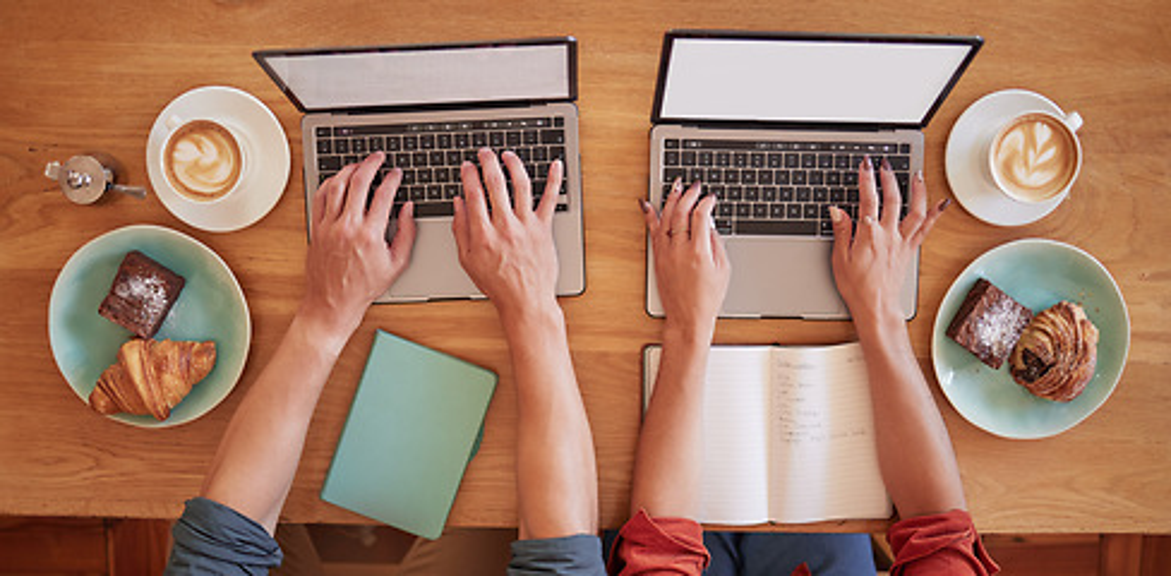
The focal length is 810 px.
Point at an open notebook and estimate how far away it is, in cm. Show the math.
Position in the image: (785, 435)
Edge pixels: (649, 346), (891, 507)
Size in pixels = sqrt((891 - 649)^2 + (507 - 346)^2) = 291 px
Real size ≈ 32.3 cm
Distance from the camera = focal length * real size / size in pixels = 810 * 32.3 / 291 = 89.9 cm
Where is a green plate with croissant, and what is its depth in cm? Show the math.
Position in the image: (1037, 294)
Edge pixels: (977, 426), (1083, 250)
Size in pixels = sqrt((1083 - 977)^2 + (426 - 250)^2) = 205 px
Real size ≈ 22.7 cm
Distance from the camera = focal length * real size / size in pixels = 810 * 22.7 / 205 = 89.7 cm
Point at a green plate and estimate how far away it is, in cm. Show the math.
Position in the image: (183, 322)
Edge pixels: (51, 298), (250, 332)
Size in pixels = sqrt((250 - 51)^2 + (332 - 298)^2) = 202 px
Real size ≈ 22.2 cm
Distance from the camera = focal length * real size / size in pixels = 810 * 22.2 / 202 = 89.0 cm
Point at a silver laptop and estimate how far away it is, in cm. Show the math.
Position in the image: (793, 147)
Edge pixels: (649, 313), (891, 37)
Size in pixels = sqrt((891 - 649)^2 + (313 - 37)^2) = 367 px
Real size ≈ 40.2 cm
Distance from the camera = focal length * real size / size in pixels = 810 * 40.2 / 367 = 88.7 cm
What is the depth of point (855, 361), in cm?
90.5
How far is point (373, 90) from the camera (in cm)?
85.6
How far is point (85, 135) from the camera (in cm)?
91.2
